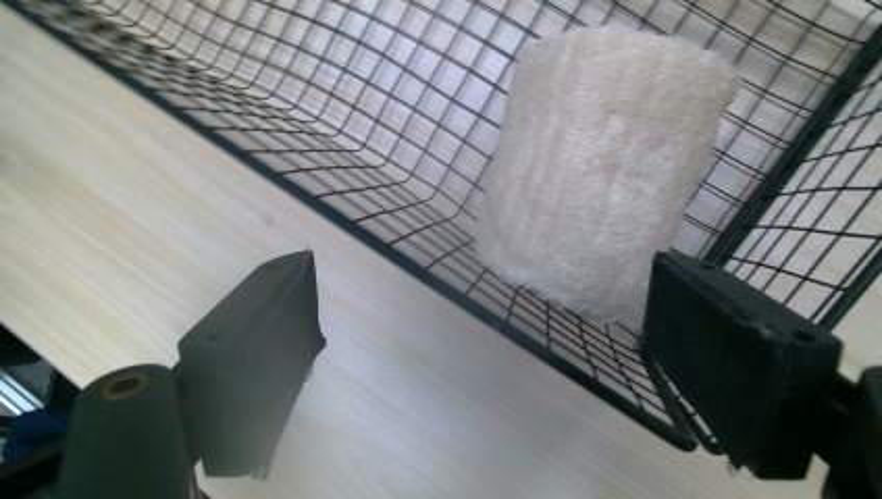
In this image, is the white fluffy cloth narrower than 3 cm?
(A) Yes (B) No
(B) No
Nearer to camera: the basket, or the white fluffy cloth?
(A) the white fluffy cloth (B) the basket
(A) the white fluffy cloth
